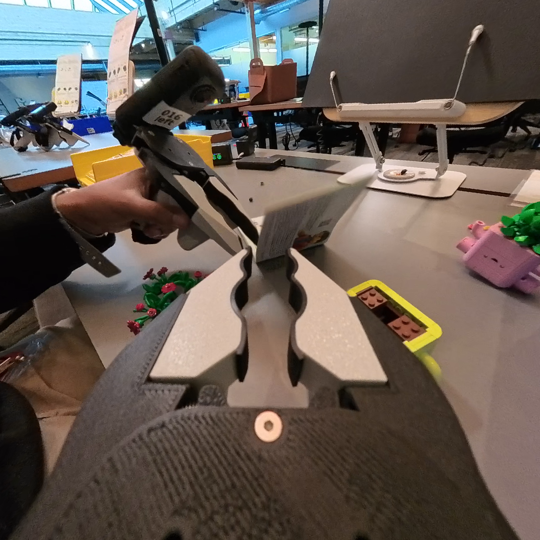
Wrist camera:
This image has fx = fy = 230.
The 3D distance between pixel x=58, y=169 and pixel x=122, y=293 comes to 614 mm.
From the lens, pixel x=122, y=293 is about 282 mm away.
Looking through the camera, pixel x=58, y=169 is about 628 mm away.
In this image, the depth of pixel x=72, y=356 is roughly 286 mm.
The Euclidean distance from pixel x=251, y=89 to pixel x=515, y=145 measures 3365 mm.
From the camera's viewpoint, the farther of pixel x=515, y=145 and pixel x=339, y=11 is pixel x=515, y=145.
